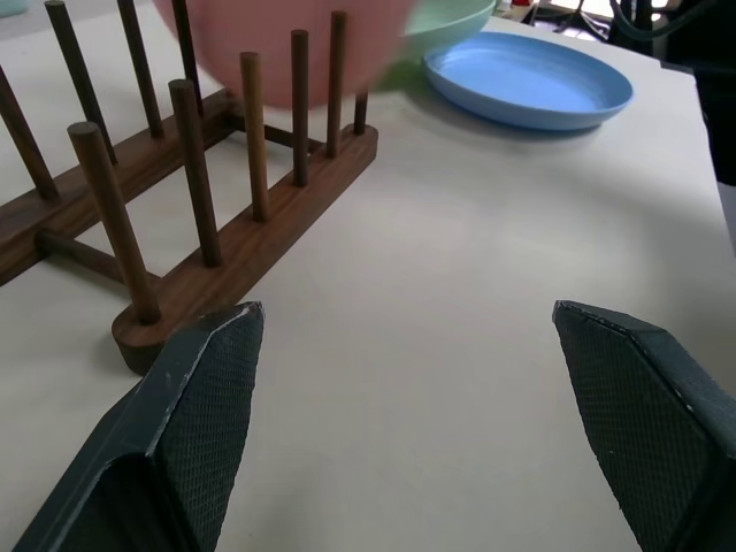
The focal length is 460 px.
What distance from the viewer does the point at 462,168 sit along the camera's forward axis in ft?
1.027

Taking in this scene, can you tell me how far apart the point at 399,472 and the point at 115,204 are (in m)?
0.129

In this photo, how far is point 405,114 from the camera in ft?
1.196

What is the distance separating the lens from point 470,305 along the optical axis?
219 millimetres

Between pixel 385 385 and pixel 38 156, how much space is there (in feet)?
0.641

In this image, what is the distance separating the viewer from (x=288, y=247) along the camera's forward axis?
23.7 centimetres

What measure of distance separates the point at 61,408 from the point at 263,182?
0.400ft

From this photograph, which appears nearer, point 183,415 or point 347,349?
point 183,415

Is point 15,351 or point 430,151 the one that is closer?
point 15,351

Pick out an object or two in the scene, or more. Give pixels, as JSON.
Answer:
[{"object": "green plate", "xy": [451, 21]}]

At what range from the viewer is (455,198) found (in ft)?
0.937

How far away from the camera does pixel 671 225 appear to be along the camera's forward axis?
28.7cm

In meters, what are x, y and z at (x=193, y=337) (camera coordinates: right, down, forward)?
(-0.030, 0.010, 0.077)

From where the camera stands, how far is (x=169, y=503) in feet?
0.199

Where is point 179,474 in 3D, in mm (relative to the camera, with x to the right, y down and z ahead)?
(-26, 27, 62)

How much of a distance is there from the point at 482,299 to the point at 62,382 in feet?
0.597

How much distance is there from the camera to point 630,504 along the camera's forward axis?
7.5 centimetres

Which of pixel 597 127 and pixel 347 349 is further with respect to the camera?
pixel 597 127
